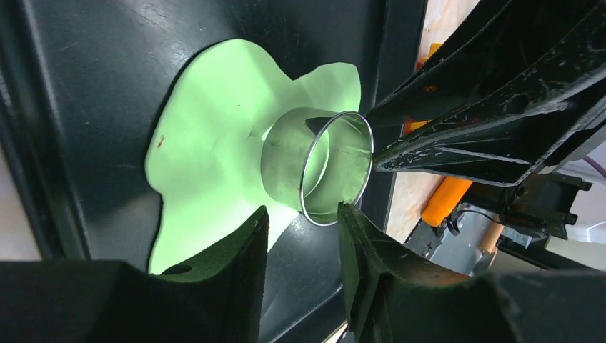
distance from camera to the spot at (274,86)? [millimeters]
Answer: Roughly 177 millimeters from the viewpoint.
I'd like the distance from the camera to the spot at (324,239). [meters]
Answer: Its depth is about 0.271 meters.
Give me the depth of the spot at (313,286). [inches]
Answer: That's 11.2 inches.
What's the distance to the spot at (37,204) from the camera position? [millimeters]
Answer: I'd estimate 112 millimeters.
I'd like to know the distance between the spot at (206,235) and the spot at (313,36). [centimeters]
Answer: Approximately 13.4 centimeters.
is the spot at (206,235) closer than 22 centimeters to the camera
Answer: Yes
